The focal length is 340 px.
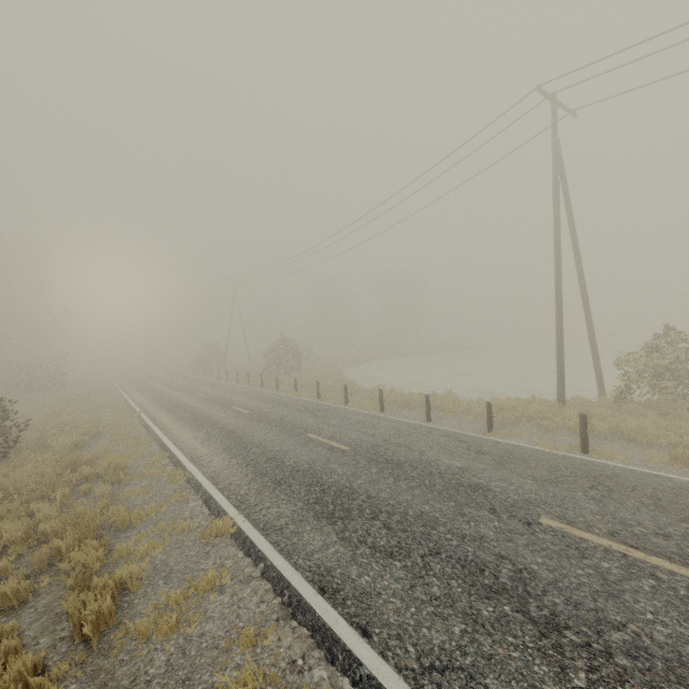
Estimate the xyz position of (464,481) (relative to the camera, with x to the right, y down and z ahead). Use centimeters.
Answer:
(253, 289, 725)

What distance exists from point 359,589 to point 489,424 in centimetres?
784

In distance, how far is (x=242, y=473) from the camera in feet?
29.0

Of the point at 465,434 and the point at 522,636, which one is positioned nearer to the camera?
the point at 522,636

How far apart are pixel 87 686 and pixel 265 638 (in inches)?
74.2

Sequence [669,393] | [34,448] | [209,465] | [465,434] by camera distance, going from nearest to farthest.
1. [209,465]
2. [465,434]
3. [669,393]
4. [34,448]

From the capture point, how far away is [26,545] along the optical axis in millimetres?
6582

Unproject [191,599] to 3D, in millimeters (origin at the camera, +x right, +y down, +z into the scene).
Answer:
(-2180, 3617, 4895)

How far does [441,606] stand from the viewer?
4.16m

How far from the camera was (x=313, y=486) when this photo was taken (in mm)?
7684

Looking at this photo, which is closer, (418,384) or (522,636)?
(522,636)

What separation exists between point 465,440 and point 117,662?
8.64 metres

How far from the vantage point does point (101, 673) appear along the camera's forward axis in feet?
12.7

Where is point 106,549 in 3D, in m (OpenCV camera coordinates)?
(-4.22, 3.63, 6.10)

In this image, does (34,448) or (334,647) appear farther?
(34,448)

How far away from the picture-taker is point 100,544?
615 cm

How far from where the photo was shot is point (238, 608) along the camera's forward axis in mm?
4652

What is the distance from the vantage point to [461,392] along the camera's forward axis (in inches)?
776

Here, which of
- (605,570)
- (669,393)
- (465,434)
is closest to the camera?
(605,570)

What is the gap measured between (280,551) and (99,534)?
377 centimetres
